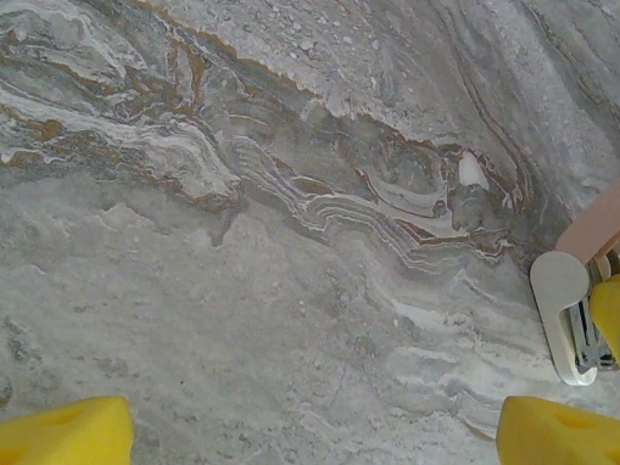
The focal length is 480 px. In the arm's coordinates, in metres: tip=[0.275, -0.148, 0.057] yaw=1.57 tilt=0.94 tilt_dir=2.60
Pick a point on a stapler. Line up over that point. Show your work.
Stapler: at (612, 230)
Where the gripper would land: (218, 416)
Gap right in the image ≈ 0.156 m
Gap up in the image ≈ 0.073 m
Image right, in the arm's axes = (cos(yaw), sin(yaw)) = (cos(1.57), sin(1.57)) = (0.001, 1.000)
Image up, in the arm's axes = (-sin(yaw), cos(yaw)) = (-1.000, 0.001)
Move = gap right * image right + gap up * image up = 0.156 * (0.001, 1.000) + 0.073 * (-1.000, 0.001) = (-0.073, 0.156) m
Goal = tip + move = (0.275, -0.148) + (-0.073, 0.156) = (0.202, 0.008) m
Length of the move = sqrt((-0.073)^2 + 0.156^2) = 0.172 m
Lined up before the move (within 0.02 m)? 0.172 >= 0.02, so no
